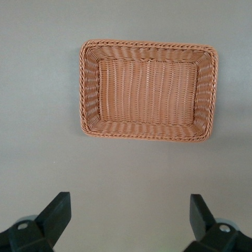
Right now, the brown wicker basket at <148, 47> is 43 cm from the gripper tips.
